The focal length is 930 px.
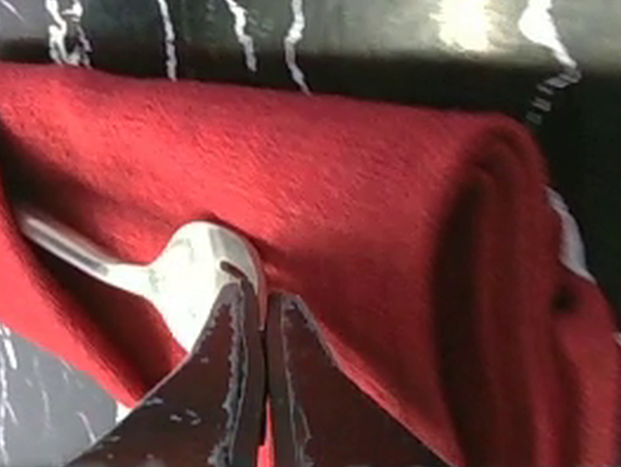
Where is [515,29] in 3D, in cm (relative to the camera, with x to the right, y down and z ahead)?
(3.2, -3.2, 14.3)

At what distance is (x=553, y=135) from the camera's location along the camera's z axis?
144 millimetres

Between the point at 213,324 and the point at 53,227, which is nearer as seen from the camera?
the point at 213,324

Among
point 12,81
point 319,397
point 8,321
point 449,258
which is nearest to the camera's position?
point 319,397

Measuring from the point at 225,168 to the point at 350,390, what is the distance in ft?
0.25

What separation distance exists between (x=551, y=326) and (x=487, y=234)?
0.02 meters

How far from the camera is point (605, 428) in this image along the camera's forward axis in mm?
152

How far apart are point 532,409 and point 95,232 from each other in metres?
0.12

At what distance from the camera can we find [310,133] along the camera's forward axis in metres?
0.15

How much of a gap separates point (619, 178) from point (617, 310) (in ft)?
0.07

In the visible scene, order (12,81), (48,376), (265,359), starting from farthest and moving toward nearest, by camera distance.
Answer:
(48,376), (12,81), (265,359)

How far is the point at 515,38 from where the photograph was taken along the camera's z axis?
0.14 m

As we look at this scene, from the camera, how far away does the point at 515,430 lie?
150mm

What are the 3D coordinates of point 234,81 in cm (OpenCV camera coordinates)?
(-1.6, -3.3, 19.8)

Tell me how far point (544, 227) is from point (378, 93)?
4.2 cm

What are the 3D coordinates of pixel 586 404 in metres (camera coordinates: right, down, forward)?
(0.044, 0.027, 0.152)

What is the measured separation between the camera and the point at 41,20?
9.99 inches

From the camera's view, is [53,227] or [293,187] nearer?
[293,187]

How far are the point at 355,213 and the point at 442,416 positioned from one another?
1.33 inches

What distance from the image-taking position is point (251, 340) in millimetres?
121

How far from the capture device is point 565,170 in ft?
0.48

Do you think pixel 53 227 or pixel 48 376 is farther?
pixel 48 376

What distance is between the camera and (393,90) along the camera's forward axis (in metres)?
0.17
